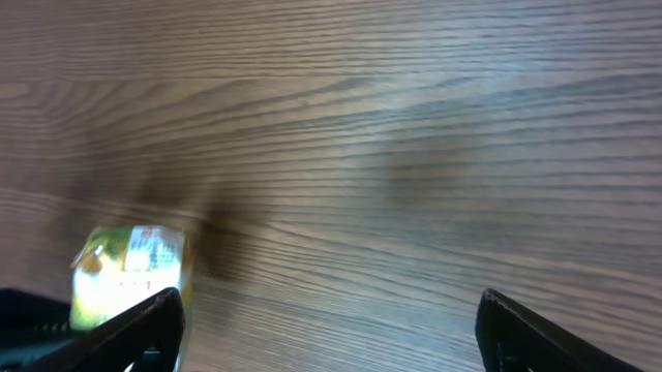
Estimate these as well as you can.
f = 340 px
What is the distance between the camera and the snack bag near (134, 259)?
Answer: 0.212 meters
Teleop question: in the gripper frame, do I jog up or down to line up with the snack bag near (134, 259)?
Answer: down
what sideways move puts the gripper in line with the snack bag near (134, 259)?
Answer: left by 0.123 meters
